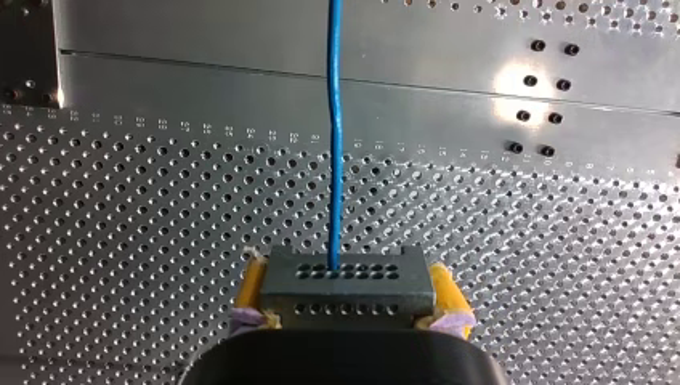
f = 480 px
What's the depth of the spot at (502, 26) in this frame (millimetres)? The spot at (502, 26) sits about 418 mm away.
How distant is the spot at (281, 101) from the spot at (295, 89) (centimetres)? That's roughly 1.8 cm.
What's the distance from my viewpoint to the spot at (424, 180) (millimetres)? Looks like 460 mm.
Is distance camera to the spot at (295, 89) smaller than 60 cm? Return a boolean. true
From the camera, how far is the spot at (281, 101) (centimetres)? Maybe 43.6 cm.
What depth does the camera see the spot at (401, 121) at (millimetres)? Its depth is about 443 mm.
